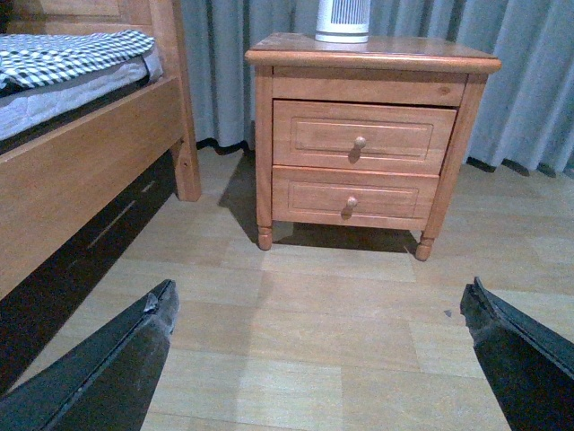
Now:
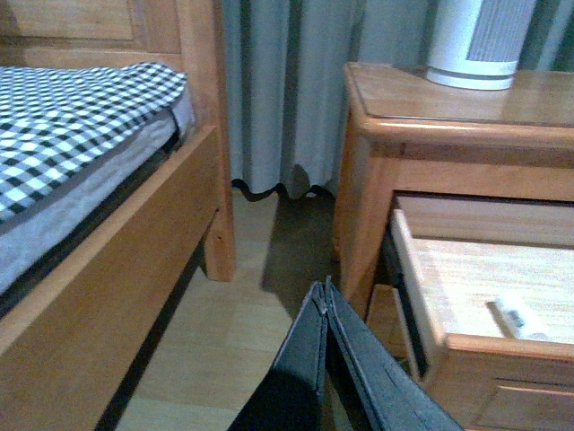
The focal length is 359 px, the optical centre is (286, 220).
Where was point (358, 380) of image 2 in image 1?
on the gripper
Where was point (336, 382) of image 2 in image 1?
on the gripper
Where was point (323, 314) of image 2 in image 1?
on the gripper
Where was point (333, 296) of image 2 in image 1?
on the gripper
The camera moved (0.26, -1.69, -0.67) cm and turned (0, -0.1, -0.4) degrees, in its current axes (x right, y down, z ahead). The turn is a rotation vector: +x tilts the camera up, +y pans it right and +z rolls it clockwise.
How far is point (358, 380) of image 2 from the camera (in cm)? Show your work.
In image 1: it moves with the camera, so can't triangulate
Depth: about 6.7 cm
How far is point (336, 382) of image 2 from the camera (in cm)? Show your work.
In image 1: it moves with the camera, so can't triangulate
Depth: about 8.1 cm
